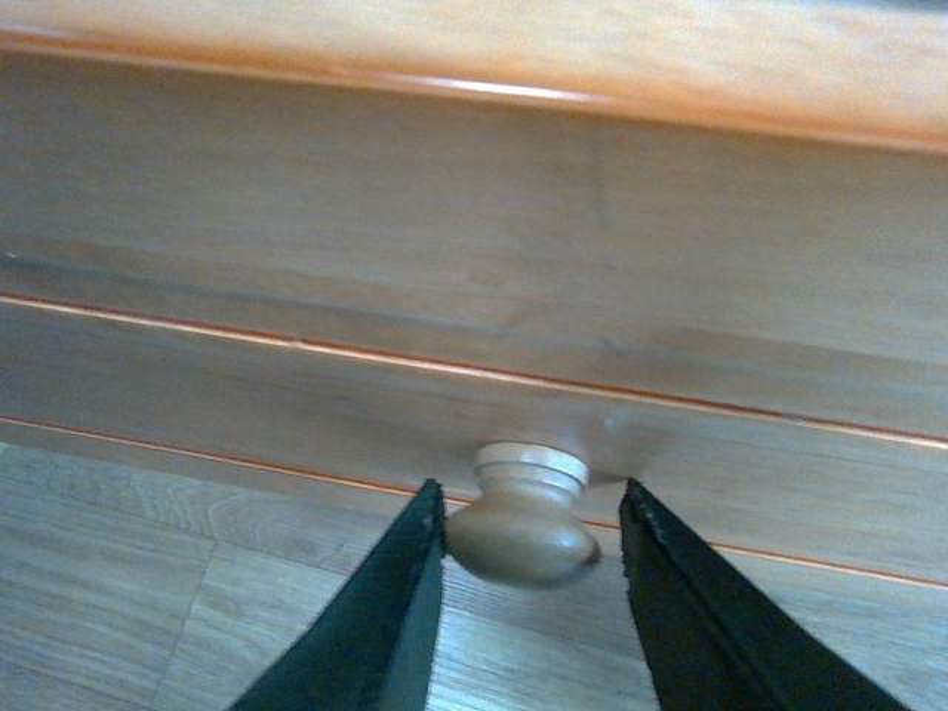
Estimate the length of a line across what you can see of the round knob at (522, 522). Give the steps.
Real size ≈ 2.1 cm
Edge pixels: (522, 442), (522, 587)
Size in pixels = 587 - 442 = 145 px
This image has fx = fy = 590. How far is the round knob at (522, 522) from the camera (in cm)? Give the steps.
Distance = focal length × real size / size in pixels = 590 × 2.1 / 145 = 8.5 cm
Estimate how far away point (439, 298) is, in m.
0.07
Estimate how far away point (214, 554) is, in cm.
42.1
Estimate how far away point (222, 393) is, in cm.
9.3
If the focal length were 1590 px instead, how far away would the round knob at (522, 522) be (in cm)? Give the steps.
Distance = focal length × real size / size in pixels = 1590 × 2.1 / 145 = 23.0 cm
